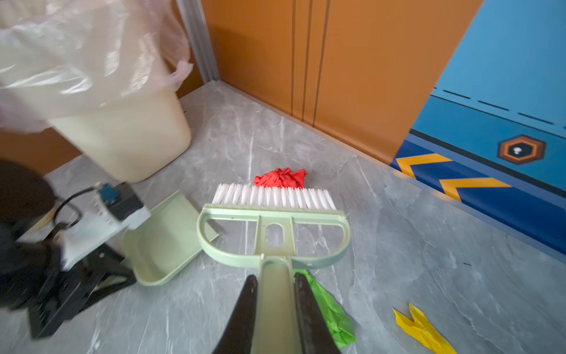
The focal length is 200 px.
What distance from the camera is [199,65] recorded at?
2.107 ft

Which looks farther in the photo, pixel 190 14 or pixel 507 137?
pixel 190 14

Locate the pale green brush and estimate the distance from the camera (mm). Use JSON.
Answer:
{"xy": [274, 216], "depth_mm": 119}

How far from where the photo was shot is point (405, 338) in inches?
9.94

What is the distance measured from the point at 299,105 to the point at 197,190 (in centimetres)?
31.9

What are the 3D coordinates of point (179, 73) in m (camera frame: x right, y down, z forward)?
(-0.172, -0.163, 0.354)

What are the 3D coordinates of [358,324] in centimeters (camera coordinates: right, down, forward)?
(10.9, 19.1, 26.3)

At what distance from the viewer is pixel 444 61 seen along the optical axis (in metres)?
0.283

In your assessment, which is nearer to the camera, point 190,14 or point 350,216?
point 350,216

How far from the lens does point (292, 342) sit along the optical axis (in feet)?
0.231

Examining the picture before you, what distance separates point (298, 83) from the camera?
1.576 feet

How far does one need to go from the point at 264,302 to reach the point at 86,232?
0.824 ft

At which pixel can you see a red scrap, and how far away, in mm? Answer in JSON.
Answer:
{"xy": [280, 178], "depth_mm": 373}

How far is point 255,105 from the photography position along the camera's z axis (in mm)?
566

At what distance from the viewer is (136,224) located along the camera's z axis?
0.835ft

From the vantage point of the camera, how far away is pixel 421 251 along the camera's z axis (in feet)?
1.024

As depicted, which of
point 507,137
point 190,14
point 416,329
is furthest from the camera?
point 190,14

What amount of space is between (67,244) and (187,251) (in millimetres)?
147

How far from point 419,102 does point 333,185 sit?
19.6 cm
